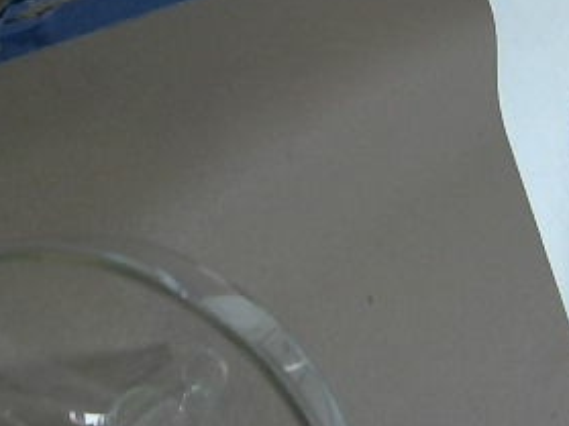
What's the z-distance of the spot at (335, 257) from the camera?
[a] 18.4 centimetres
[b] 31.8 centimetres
b
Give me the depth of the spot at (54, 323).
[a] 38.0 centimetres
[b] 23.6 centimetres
b
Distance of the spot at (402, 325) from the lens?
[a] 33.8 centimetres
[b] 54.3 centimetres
a
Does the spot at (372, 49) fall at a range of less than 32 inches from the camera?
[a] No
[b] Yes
b
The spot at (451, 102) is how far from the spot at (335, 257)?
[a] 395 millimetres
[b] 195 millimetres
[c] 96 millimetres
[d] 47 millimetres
c
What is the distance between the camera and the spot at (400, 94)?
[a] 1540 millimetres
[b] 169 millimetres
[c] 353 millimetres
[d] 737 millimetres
c
